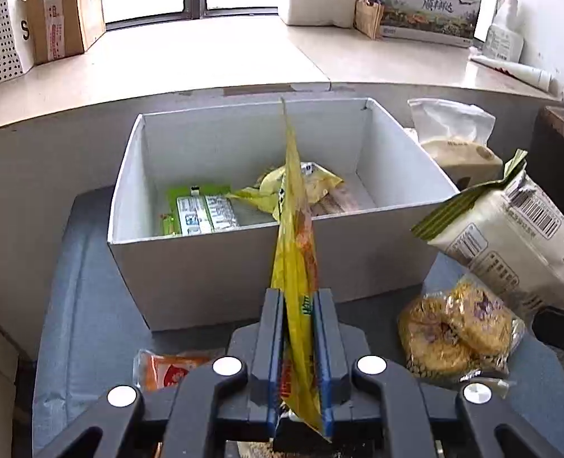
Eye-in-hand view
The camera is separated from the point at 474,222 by 6.1 inches.
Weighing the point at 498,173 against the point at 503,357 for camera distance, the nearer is the point at 503,357.
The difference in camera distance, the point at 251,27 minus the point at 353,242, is 15.6 inches.
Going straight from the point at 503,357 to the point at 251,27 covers 29.5 inches.
